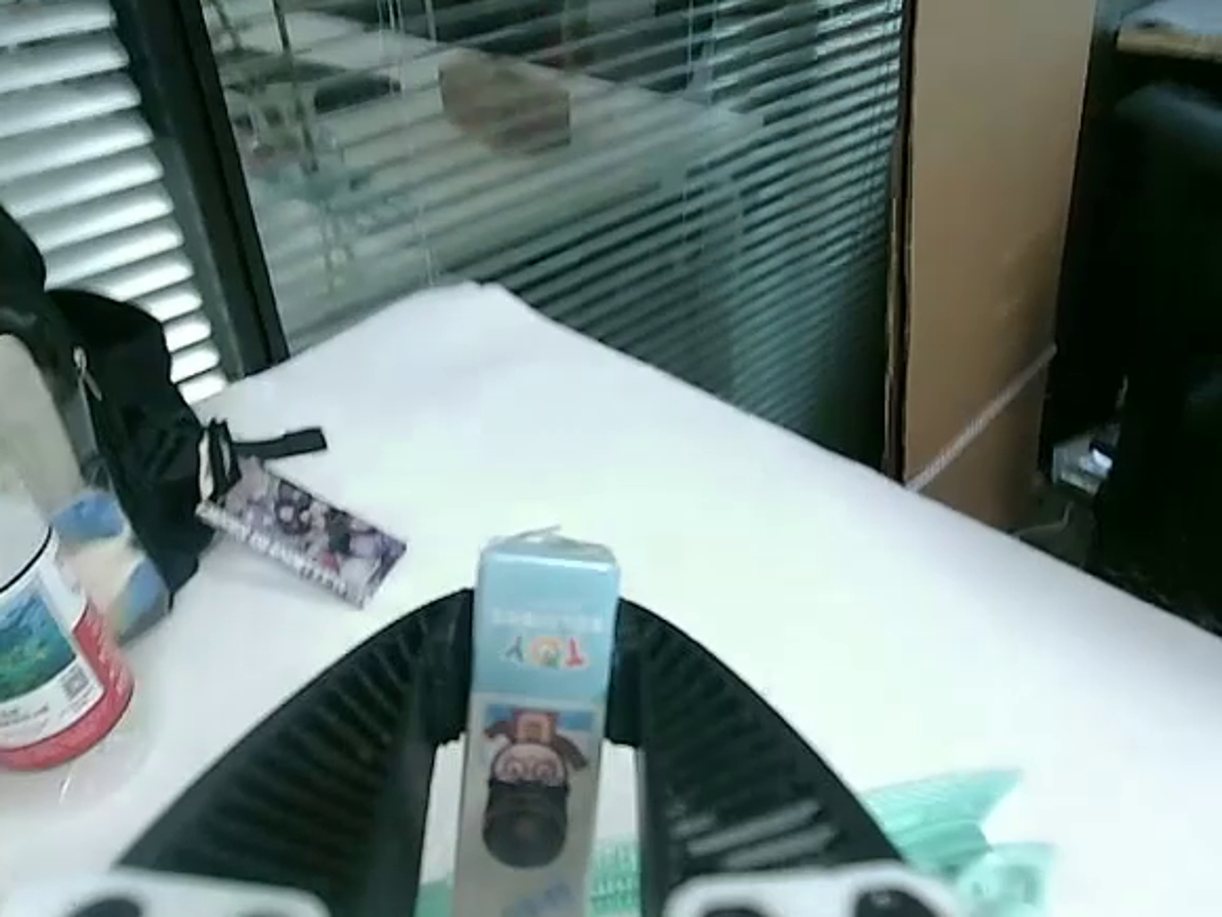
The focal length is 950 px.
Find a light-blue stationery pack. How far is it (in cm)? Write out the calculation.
Pixel: (546, 679)
Edges: (464, 748), (599, 759)
Span in pixels = sqrt((599 - 464)**2 + (759 - 748)**2) = 135 px
Actual span ~ 1.8 cm
Depth = focal length * actual span / span in pixels = 950 * 1.8 / 135 = 12.7 cm
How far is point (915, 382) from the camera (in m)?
1.10
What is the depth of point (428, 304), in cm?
73.5
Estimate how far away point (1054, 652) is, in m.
0.43
